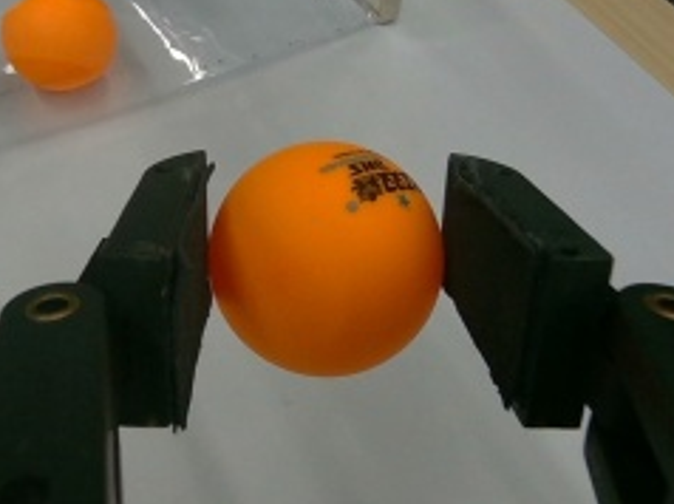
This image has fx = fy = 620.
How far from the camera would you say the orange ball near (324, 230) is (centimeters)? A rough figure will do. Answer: 8cm
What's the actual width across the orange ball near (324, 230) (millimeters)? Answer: 32mm
